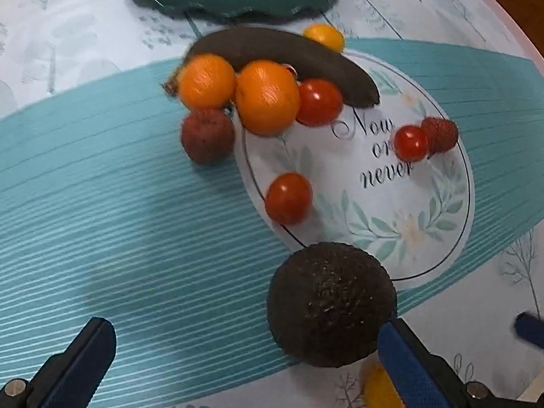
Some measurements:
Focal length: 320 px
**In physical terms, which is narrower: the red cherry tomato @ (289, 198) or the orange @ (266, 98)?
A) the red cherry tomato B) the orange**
A

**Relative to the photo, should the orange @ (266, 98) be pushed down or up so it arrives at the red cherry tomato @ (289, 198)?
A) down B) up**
A

